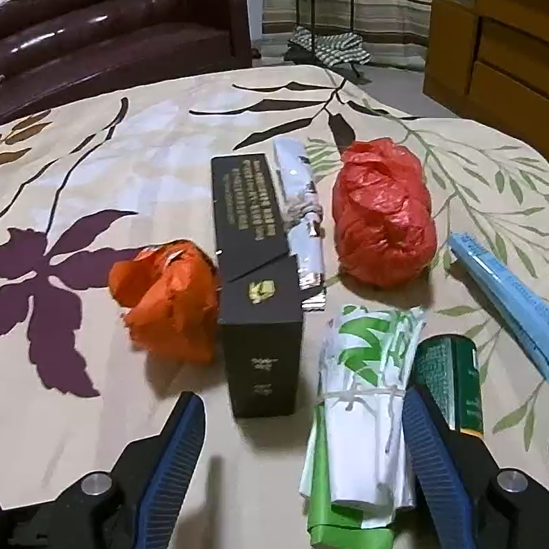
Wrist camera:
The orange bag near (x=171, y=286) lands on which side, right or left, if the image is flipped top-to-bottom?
left

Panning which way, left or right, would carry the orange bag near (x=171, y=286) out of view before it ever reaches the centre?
right

